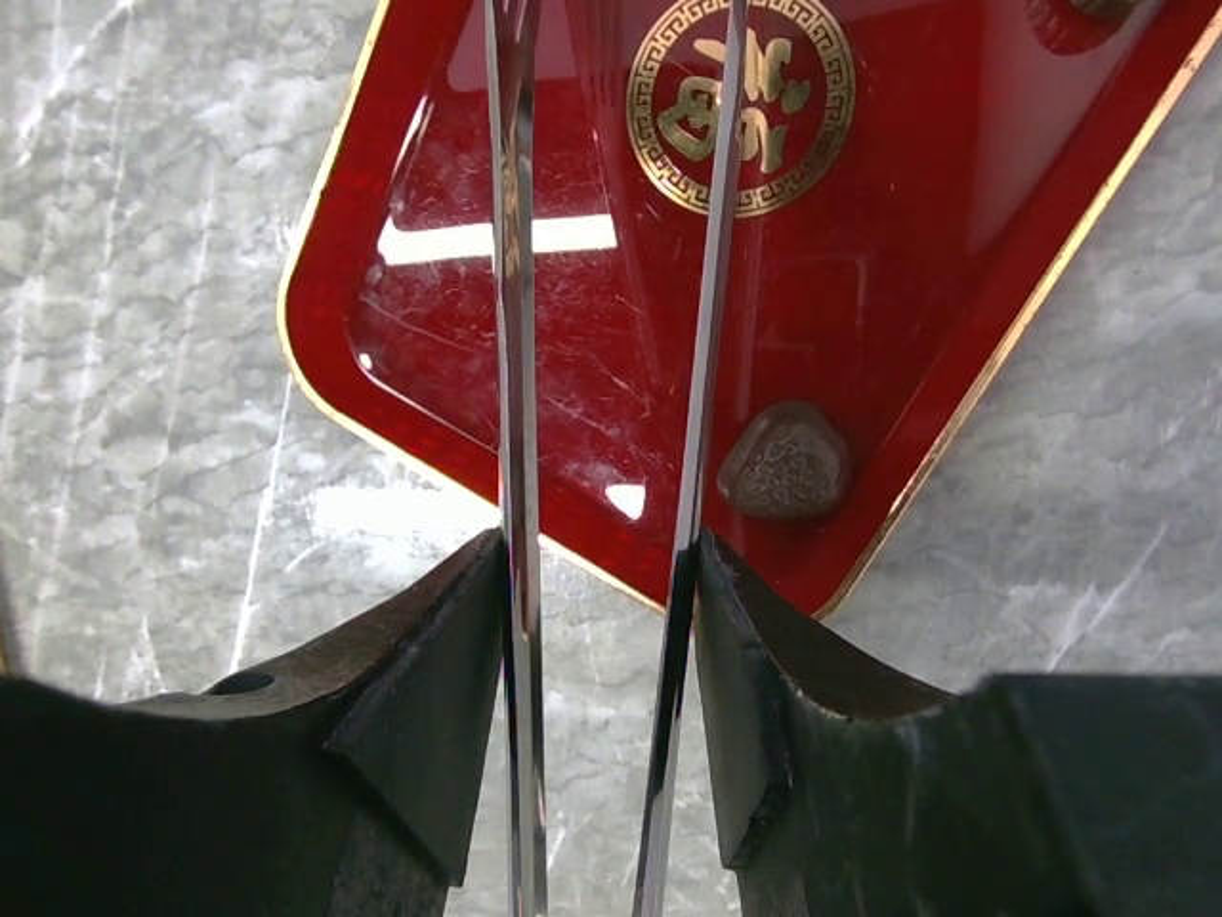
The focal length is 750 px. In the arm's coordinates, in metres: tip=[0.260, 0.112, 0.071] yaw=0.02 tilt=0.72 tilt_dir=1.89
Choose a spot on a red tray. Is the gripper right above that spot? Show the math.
Red tray: pixel (940, 144)
Spot straight below the gripper: (663, 481)
Error right in the image ~ 0.066 m
Error up in the image ~ 0.086 m
Image right, in the arm's axes = (cos(yaw), sin(yaw)) = (cos(0.02), sin(0.02)) = (1.000, 0.020)
Image up, in the arm's axes = (-sin(yaw), cos(yaw)) = (-0.020, 1.000)
Move = error right * image right + error up * image up = 0.066 * (1.000, 0.020) + 0.086 * (-0.020, 1.000) = (0.064, 0.087) m
New position = tip + move = (0.260, 0.112) + (0.064, 0.087) = (0.324, 0.199) m
Length of the move = sqrt(0.064**2 + 0.087**2) = 0.108 m
Lined up (within 0.02 m)? 0.108 >= 0.02, so no
